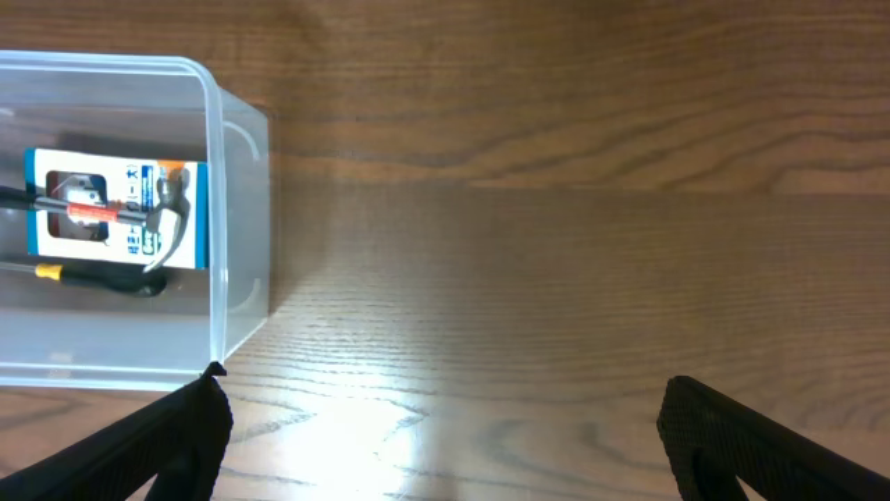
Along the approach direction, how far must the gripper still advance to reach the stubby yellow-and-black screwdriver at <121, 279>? 222 millimetres
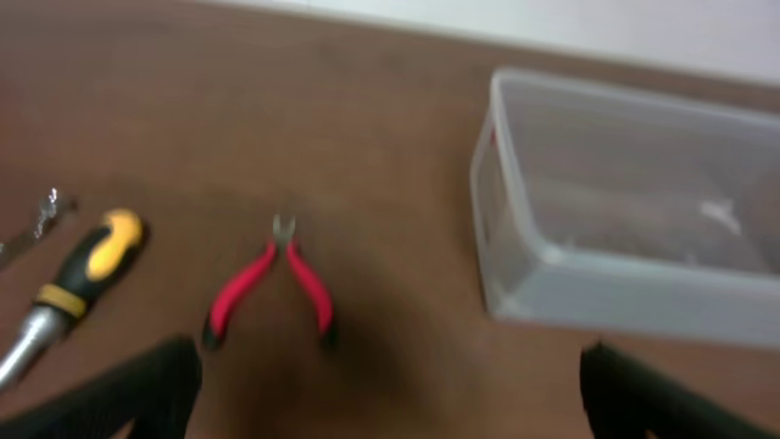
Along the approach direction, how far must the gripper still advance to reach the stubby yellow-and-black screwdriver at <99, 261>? 133 millimetres
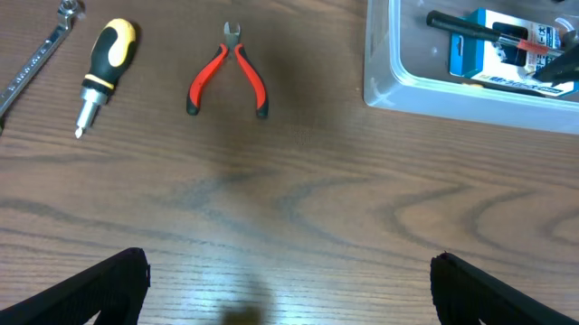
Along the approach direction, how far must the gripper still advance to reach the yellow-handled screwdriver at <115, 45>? 221 millimetres
